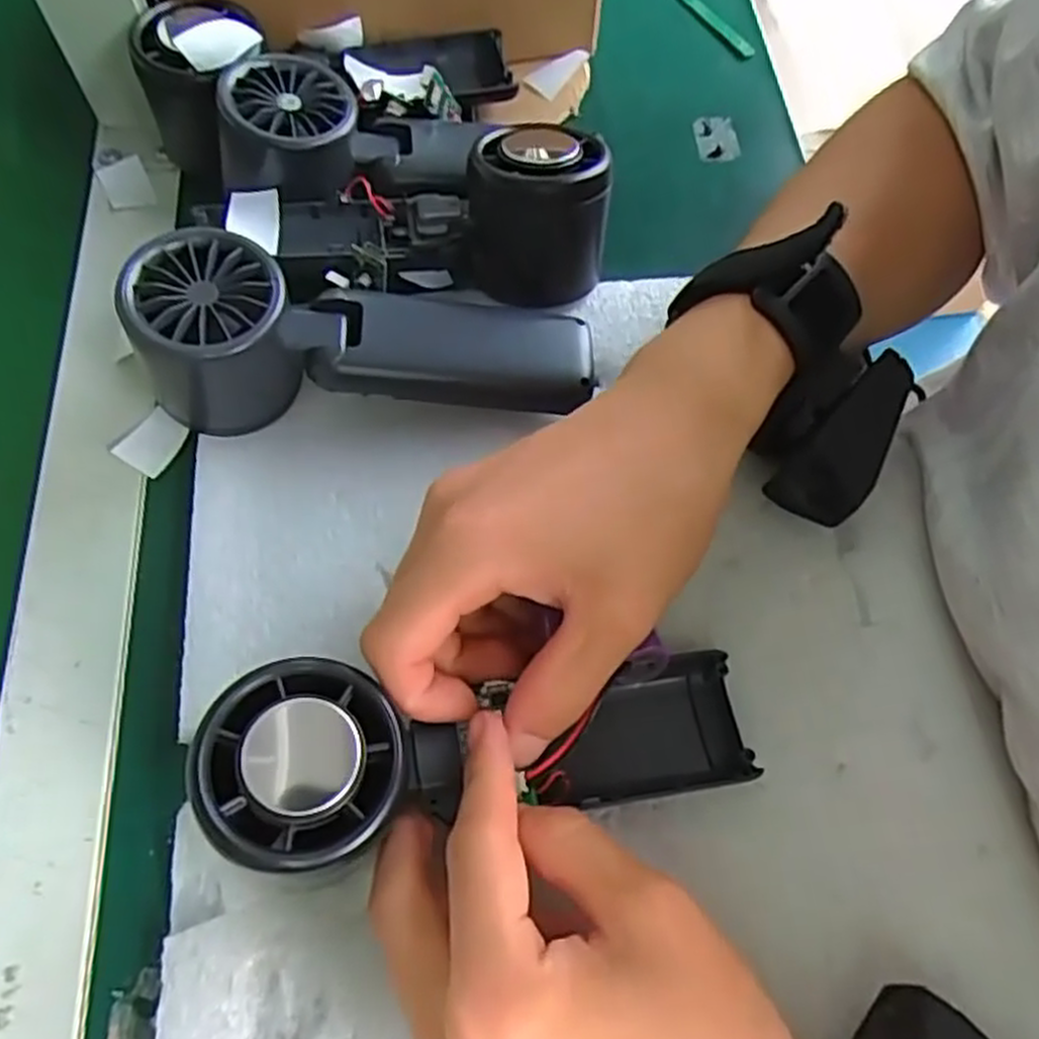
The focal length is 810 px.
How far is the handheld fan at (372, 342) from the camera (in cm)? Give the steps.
Edges: (116, 278), (592, 397)
True size ≈ 18.4 cm
Apparent size = √((592 − 116)² + (397 − 278)²) = 491 px
Depth = focal length × true size / apparent size = 810 × 18.4 / 491 = 30.4 cm
